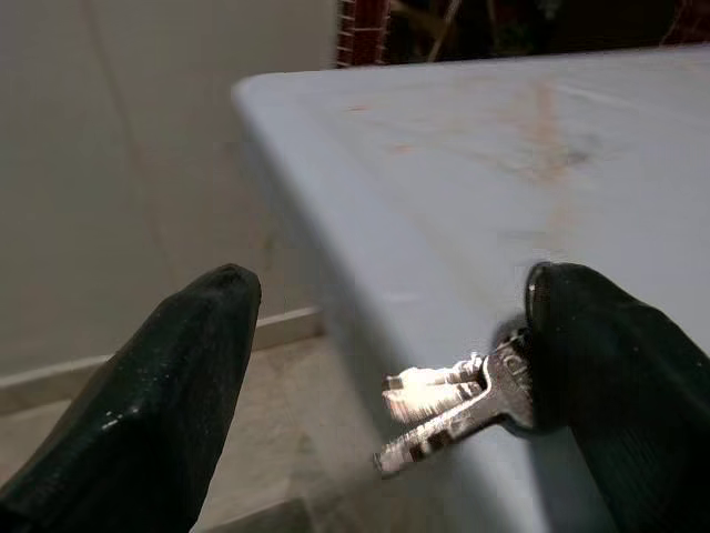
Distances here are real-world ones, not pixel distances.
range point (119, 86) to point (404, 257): 56.4cm
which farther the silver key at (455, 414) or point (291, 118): point (291, 118)
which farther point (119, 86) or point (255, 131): point (119, 86)
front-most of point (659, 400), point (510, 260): point (659, 400)
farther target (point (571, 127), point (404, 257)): point (571, 127)
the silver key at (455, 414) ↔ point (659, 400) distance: 3.5cm
